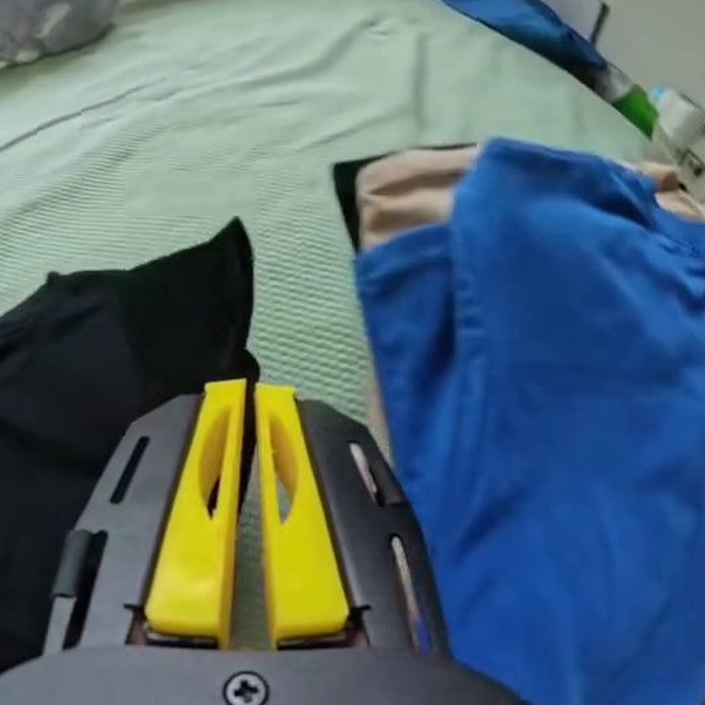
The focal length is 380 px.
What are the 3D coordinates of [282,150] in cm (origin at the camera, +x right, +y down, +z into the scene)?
(-6.5, -21.6, 38.0)

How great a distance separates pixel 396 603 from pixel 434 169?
0.626ft

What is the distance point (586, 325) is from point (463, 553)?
99 mm

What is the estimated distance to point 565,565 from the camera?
0.115m

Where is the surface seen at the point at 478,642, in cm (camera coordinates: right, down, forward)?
(4.7, 9.2, 10.4)

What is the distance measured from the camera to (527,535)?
0.120 metres

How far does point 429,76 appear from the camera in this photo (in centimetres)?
52.2

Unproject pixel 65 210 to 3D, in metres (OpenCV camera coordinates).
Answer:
(-0.300, -0.167, 0.329)

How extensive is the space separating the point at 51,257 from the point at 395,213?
1.090ft

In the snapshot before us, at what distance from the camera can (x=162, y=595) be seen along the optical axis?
0.052 metres

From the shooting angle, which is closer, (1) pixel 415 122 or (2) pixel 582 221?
(2) pixel 582 221

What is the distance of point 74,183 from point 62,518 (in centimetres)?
37.2

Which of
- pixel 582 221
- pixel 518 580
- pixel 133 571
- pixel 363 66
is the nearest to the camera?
pixel 133 571

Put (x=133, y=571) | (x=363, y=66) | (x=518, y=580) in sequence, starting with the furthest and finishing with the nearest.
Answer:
1. (x=363, y=66)
2. (x=518, y=580)
3. (x=133, y=571)

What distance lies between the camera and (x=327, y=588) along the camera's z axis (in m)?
0.061

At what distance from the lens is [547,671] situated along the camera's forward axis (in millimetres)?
97

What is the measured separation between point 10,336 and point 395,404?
32.1 cm

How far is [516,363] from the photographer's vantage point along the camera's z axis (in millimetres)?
139

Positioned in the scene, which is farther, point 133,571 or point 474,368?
point 474,368

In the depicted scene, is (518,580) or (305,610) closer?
(305,610)

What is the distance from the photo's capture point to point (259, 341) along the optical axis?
0.271 metres

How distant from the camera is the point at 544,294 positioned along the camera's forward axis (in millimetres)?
145

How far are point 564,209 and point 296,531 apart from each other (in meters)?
0.169
